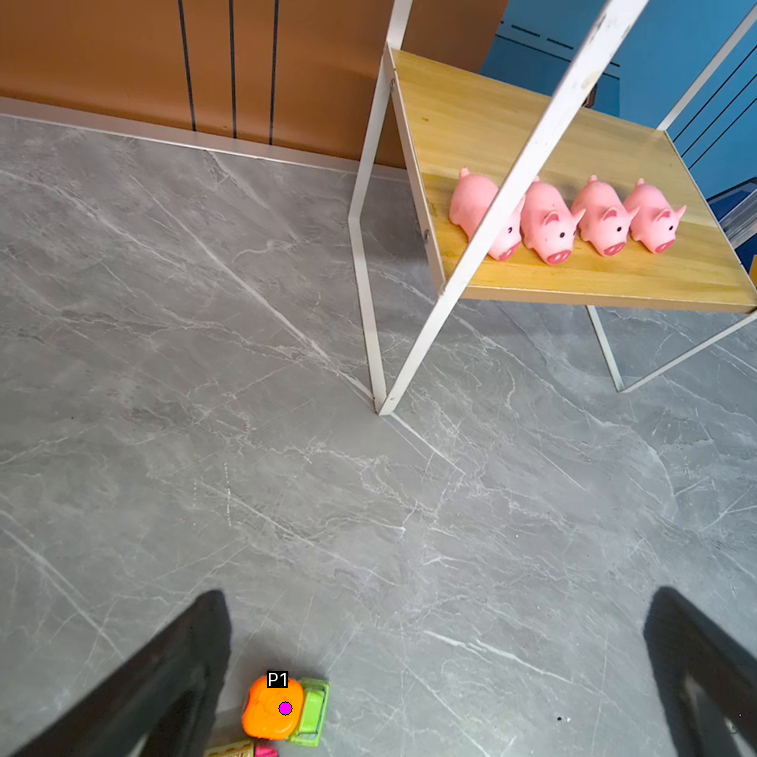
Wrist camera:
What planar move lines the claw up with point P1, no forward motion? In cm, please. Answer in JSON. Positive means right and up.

{"right_cm": -8.2, "up_cm": -16.7}

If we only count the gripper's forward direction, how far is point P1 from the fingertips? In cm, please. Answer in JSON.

{"value_cm": 6.8}

